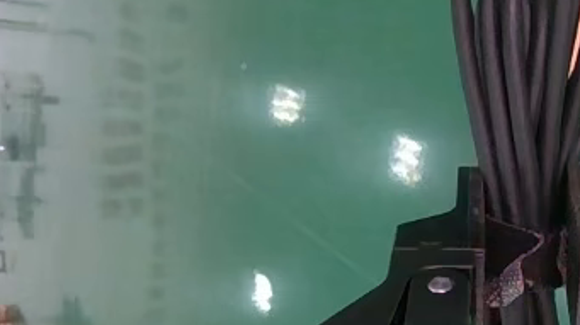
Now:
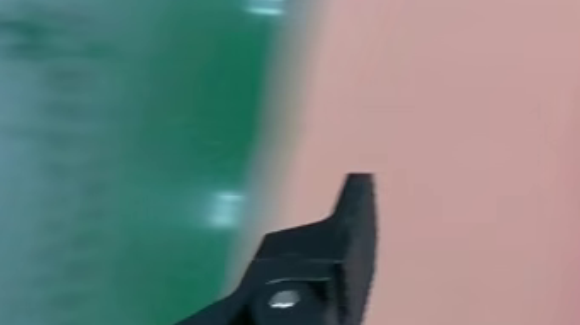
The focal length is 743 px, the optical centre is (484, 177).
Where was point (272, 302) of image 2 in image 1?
on the gripper
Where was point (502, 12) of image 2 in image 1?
out of view
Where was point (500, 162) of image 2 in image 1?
out of view
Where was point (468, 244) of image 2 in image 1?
out of view
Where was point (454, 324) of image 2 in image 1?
out of view
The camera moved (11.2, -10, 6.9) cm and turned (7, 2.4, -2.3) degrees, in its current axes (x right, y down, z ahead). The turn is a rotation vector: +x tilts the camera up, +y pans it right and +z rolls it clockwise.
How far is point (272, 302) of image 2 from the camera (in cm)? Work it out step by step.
Match in image 1: it moves with the camera, so can't triangulate
Depth ≈ 11.5 cm
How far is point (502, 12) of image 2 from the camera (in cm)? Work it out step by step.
Match in image 1: out of view, so can't triangulate
Depth ≈ 40.4 cm
